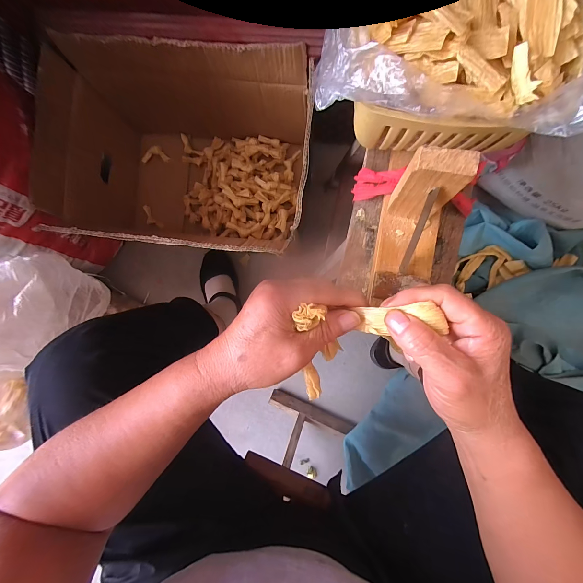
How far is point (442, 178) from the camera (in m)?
0.23
